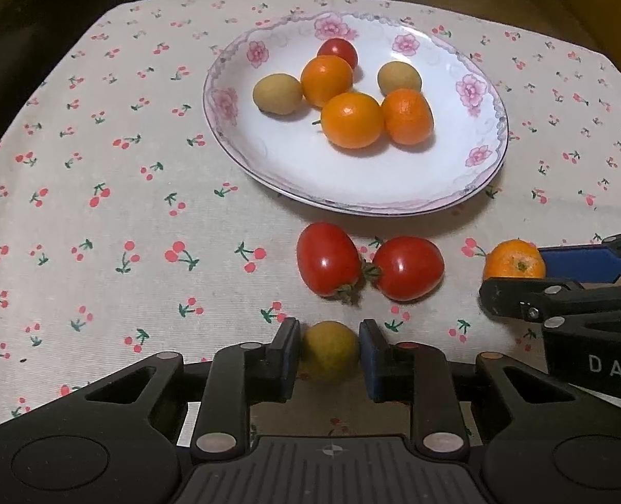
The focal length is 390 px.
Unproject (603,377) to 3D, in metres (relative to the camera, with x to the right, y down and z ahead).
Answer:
(0.081, 0.036, 0.080)

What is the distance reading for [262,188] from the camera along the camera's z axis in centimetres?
21.1

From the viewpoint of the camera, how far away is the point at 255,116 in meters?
0.223

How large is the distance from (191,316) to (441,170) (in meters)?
0.160

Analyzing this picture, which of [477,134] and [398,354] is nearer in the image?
[398,354]

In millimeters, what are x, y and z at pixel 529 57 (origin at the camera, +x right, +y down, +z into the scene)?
(210, -187, 294)

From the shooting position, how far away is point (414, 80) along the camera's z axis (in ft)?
0.741

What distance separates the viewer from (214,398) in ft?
0.259

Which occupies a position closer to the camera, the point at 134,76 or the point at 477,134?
the point at 477,134

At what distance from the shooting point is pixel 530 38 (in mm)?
306

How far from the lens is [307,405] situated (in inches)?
6.44

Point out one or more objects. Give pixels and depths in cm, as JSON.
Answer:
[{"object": "white flowered plate", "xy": [282, 181], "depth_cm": 18.6}, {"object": "small yellow-brown round fruit", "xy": [328, 341], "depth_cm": 14.7}]

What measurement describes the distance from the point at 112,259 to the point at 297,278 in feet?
0.327

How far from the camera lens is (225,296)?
0.603 ft

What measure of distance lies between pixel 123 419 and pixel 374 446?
0.049 metres

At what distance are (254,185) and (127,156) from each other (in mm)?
86

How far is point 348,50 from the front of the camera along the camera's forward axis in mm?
233

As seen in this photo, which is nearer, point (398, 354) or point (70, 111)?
point (398, 354)
